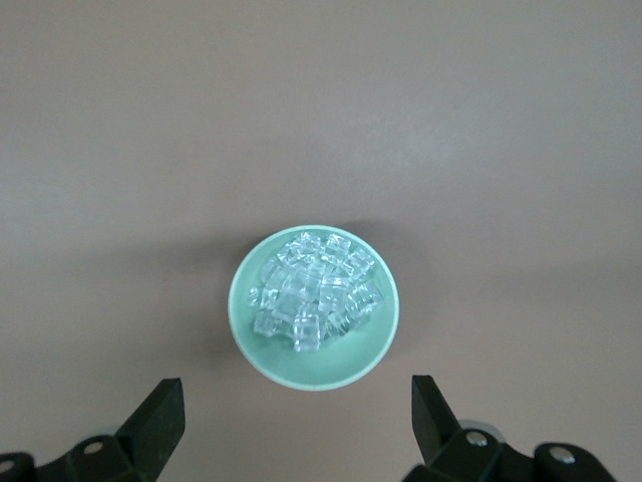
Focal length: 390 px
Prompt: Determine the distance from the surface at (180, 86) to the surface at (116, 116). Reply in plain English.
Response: Roughly 6.4 cm.

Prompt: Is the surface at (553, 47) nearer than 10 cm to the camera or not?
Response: No.

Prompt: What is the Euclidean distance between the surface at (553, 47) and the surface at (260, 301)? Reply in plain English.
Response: Around 33.0 cm.

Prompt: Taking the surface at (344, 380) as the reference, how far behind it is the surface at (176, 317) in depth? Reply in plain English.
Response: by 5.6 cm

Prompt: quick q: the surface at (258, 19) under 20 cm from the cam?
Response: No.

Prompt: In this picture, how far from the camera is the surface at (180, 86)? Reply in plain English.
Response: The surface at (180, 86) sits about 34.1 cm away.

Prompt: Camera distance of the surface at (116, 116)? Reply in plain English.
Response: It's 34.6 cm away.

